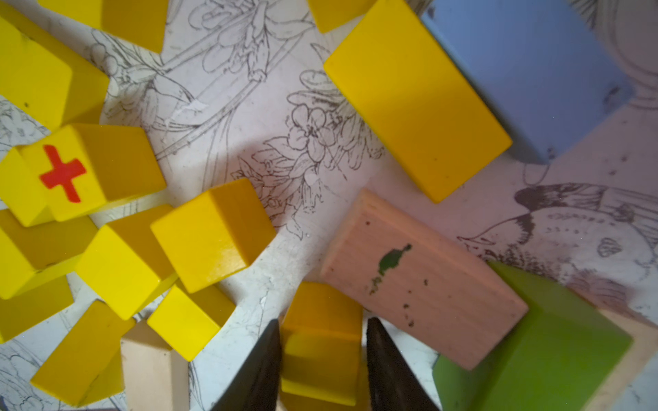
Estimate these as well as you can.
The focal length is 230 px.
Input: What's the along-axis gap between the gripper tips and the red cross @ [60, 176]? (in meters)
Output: 0.019 meters along the approach axis.
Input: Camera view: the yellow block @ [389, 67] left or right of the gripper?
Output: Should be right.
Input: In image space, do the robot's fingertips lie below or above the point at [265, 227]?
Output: In the photo, the robot's fingertips are below the point at [265, 227].
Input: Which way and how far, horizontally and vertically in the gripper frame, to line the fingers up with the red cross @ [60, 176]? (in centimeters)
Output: Move 10.0 centimeters to the left and 5.7 centimeters up.
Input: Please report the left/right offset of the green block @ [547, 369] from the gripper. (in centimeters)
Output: Just about 7.0 centimeters to the right.
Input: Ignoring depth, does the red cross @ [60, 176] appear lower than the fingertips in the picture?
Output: No.
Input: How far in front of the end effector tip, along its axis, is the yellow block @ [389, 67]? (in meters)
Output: About 0.023 meters.
